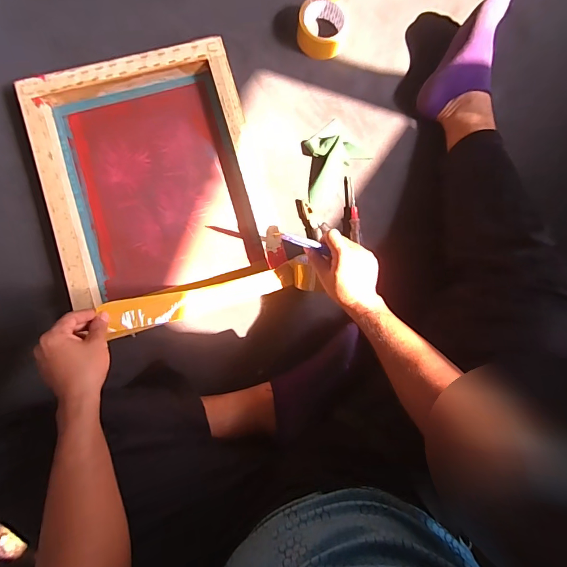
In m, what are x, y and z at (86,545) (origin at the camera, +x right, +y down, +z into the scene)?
(-0.202, 0.270, 0.379)

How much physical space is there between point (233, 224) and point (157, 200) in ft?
0.462

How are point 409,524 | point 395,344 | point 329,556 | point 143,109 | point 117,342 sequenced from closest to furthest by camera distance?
point 329,556 → point 409,524 → point 395,344 → point 117,342 → point 143,109

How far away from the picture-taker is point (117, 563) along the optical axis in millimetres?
392

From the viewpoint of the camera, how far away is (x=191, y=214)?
26.66 inches

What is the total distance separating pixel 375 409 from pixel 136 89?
2.277 feet

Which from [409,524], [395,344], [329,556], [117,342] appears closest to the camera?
[329,556]

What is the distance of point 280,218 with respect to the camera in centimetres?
67.0

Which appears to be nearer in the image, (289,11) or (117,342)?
(117,342)

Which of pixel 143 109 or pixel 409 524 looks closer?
pixel 409 524

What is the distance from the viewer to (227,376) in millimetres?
662

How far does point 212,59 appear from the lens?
2.167 feet

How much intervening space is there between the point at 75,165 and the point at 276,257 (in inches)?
15.91

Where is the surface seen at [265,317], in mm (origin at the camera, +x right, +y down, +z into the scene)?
(-33, 63, 677)

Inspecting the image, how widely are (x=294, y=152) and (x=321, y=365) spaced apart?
395mm

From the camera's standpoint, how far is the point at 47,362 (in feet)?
1.474

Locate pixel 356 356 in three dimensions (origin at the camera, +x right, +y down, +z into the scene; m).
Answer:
(0.121, 0.122, 0.615)

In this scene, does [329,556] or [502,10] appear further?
[502,10]

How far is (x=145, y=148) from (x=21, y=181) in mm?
230

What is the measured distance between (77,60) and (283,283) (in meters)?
0.544

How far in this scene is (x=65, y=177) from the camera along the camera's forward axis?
642mm

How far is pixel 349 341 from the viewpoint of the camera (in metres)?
0.631

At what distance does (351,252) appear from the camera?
55.8 cm
